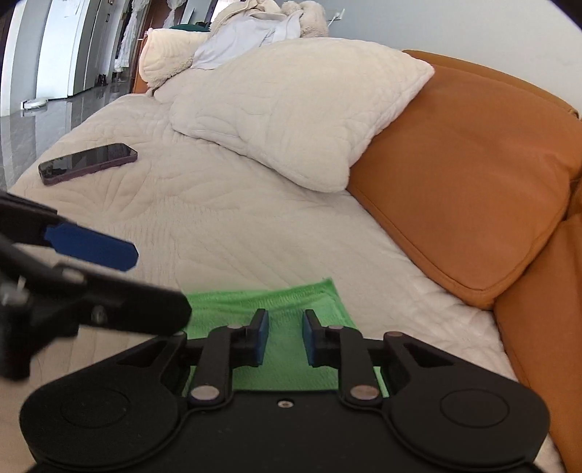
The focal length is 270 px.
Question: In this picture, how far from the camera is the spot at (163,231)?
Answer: 22.6 cm

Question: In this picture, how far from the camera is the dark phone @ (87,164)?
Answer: 27.4 cm

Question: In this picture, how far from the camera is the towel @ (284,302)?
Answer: 18.4 cm

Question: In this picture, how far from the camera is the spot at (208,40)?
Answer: 57.4 cm

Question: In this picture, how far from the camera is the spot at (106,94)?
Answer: 311.6 cm

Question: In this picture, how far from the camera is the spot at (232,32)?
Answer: 55.9 cm

